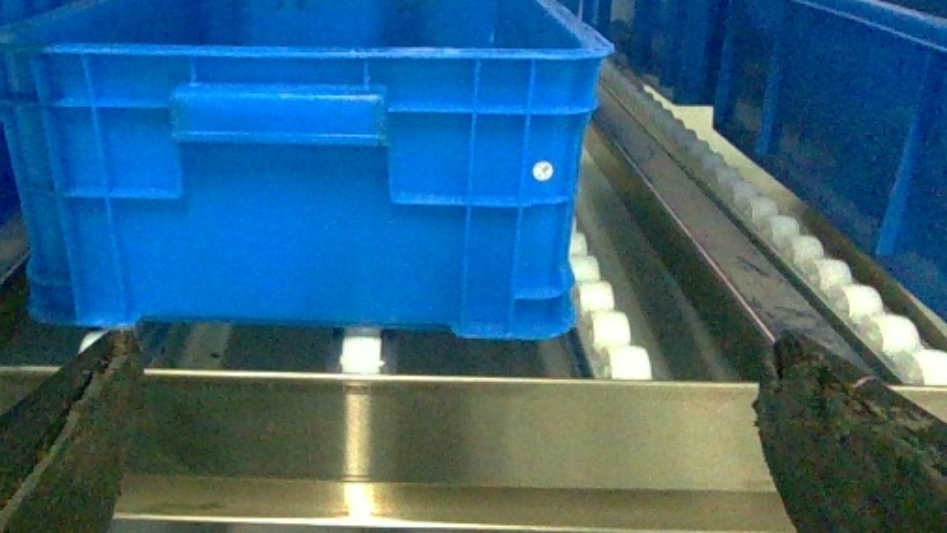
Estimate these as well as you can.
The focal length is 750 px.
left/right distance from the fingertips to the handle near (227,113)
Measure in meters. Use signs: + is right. -0.084
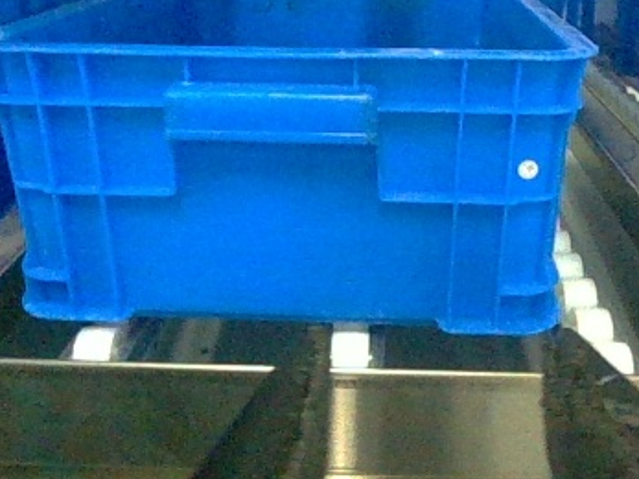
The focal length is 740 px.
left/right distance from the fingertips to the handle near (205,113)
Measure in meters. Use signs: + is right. -0.089
